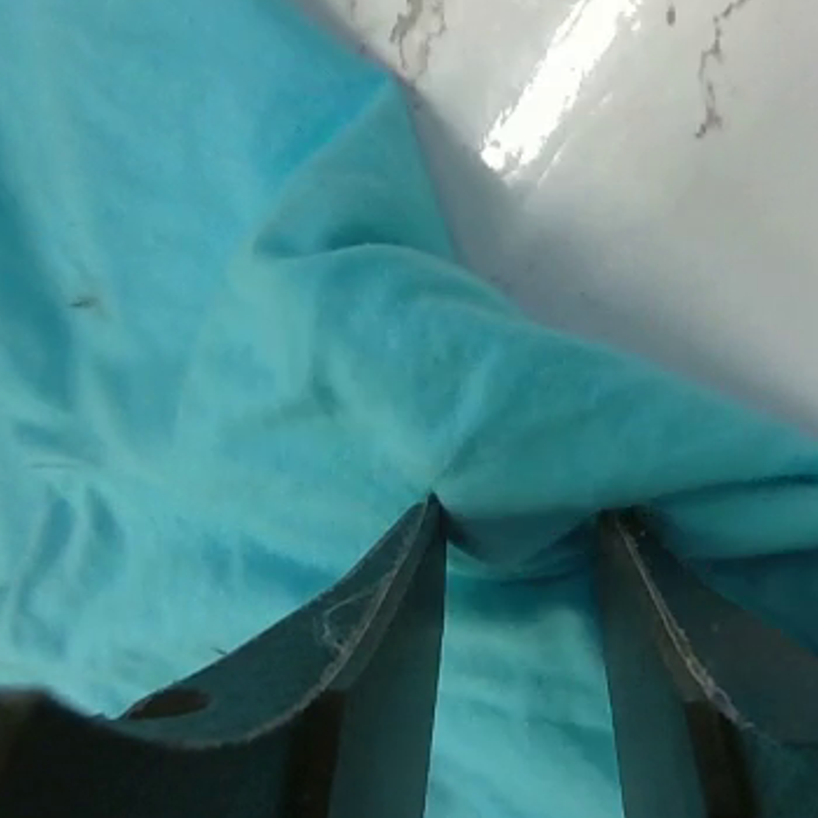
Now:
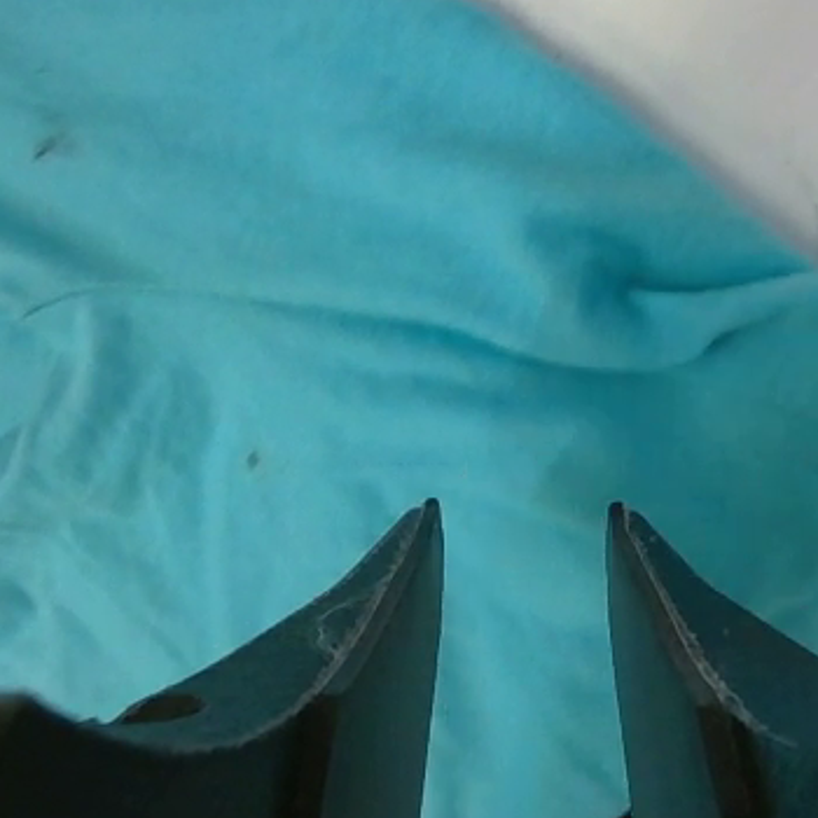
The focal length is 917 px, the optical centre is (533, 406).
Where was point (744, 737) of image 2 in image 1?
on the gripper
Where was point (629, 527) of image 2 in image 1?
on the gripper
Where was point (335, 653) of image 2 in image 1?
on the gripper
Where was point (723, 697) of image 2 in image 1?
on the gripper
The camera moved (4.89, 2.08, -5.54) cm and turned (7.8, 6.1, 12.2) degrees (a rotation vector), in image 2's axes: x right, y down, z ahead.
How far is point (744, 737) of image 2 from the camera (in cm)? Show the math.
Same point in image 1: it moves with the camera, so can't triangulate
Estimated depth ≈ 6.2 cm
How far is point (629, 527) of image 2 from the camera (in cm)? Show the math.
Same point in image 1: it moves with the camera, so can't triangulate
Estimated depth ≈ 13.3 cm
